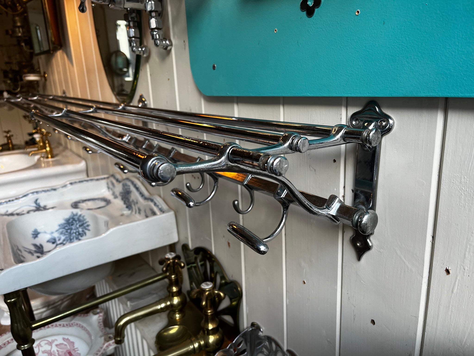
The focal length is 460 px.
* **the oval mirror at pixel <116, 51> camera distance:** 1.681 m
